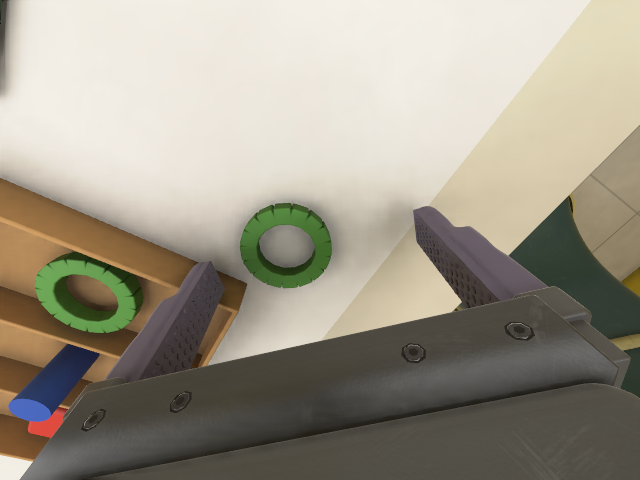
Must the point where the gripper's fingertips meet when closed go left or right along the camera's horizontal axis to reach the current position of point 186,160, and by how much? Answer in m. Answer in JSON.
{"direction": "left", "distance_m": 0.068}

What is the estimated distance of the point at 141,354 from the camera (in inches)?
3.79

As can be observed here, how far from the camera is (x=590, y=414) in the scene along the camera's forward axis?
0.04 meters

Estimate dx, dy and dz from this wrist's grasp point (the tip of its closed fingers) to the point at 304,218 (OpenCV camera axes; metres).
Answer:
(-0.005, -0.018, 0.003)

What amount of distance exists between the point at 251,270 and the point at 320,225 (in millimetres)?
51

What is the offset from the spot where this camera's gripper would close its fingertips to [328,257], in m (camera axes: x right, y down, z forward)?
(0.009, 0.005, 0.015)

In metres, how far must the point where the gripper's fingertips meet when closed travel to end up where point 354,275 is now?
0.05

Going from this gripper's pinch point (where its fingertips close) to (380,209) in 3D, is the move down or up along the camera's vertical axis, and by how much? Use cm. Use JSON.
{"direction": "up", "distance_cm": 2.4}

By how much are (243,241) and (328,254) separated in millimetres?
50

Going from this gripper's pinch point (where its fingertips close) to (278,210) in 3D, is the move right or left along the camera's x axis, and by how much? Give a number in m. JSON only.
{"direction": "left", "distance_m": 0.019}

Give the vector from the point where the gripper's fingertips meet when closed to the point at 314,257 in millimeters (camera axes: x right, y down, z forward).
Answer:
(0, 5, 15)

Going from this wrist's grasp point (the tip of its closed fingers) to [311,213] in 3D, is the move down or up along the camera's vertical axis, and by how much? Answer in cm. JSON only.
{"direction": "up", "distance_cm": 2.1}

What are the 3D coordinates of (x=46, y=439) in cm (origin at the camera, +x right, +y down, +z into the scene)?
(-22.9, 16.7, 23.3)

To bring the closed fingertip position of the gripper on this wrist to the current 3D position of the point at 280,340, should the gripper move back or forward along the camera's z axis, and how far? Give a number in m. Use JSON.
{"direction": "forward", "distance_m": 0.058}

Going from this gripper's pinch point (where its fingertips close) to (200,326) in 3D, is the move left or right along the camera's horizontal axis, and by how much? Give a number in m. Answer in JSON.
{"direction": "left", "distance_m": 0.051}

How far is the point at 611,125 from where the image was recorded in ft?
0.49

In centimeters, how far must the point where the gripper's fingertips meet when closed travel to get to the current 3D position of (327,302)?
5.8

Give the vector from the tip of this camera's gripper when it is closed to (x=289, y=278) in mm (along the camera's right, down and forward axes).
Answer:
(-16, 18, 21)

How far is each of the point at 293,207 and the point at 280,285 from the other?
52 mm

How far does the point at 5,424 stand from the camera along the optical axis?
0.23m
